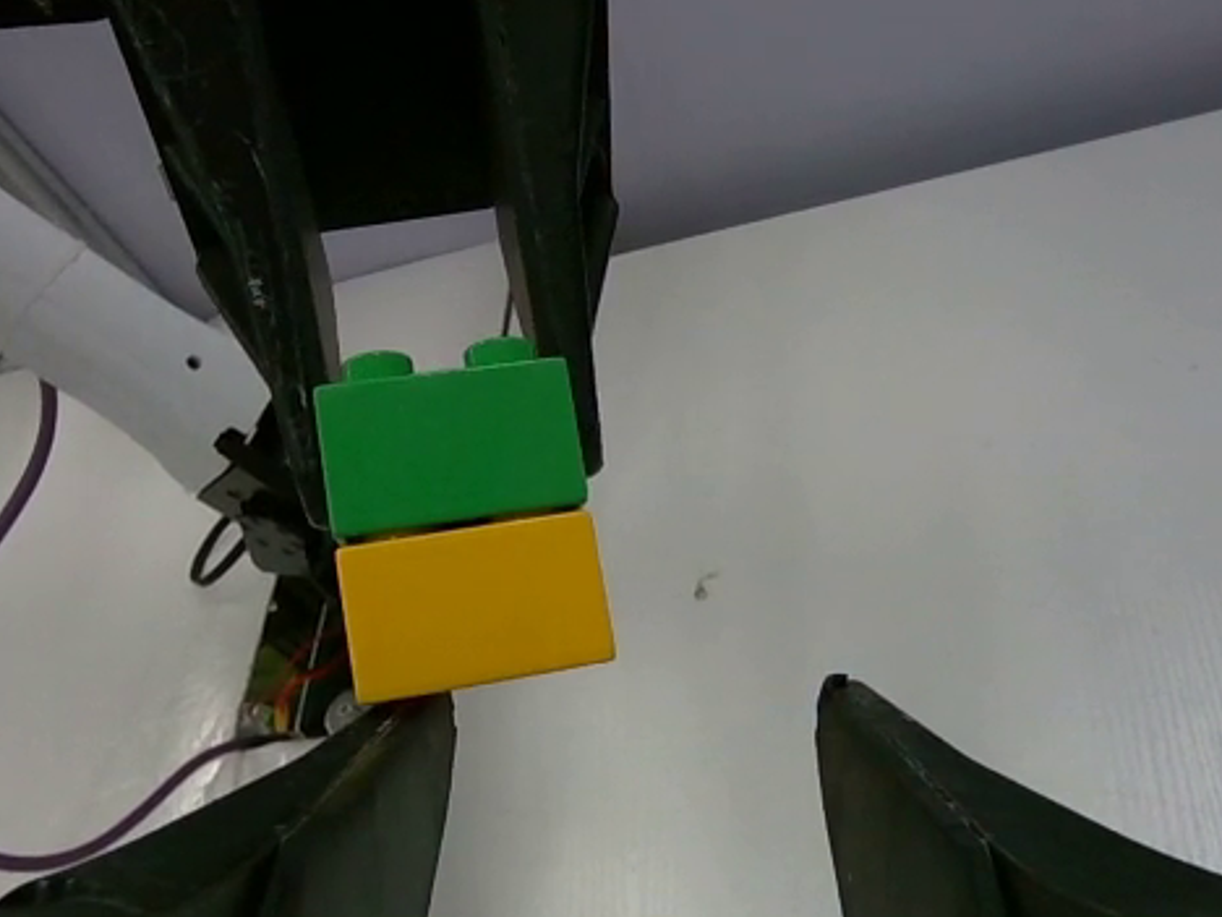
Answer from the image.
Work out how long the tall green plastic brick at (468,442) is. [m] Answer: Estimated 0.031 metres.
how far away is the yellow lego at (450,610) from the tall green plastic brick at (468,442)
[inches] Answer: I'd say 0.8 inches.
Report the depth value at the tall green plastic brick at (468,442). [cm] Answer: It's about 12.7 centimetres away.
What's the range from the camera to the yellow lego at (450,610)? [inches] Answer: The camera is 4.9 inches from the yellow lego at (450,610).
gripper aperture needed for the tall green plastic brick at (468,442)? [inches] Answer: 0.7 inches wide.
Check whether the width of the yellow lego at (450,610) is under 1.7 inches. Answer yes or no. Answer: yes
